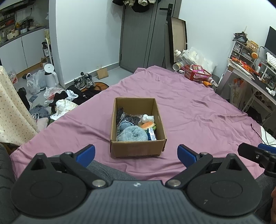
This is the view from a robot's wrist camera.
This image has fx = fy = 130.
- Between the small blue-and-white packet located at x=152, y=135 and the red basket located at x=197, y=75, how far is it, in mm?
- Around 655 mm.
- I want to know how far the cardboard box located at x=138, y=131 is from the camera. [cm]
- Around 39.5 cm.
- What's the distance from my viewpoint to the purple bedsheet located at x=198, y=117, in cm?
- Around 54.6 cm.
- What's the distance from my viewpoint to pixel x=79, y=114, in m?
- Around 0.506 m.
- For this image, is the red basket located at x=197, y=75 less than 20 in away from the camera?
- No.
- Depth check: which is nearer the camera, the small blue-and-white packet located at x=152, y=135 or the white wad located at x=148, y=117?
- The small blue-and-white packet.
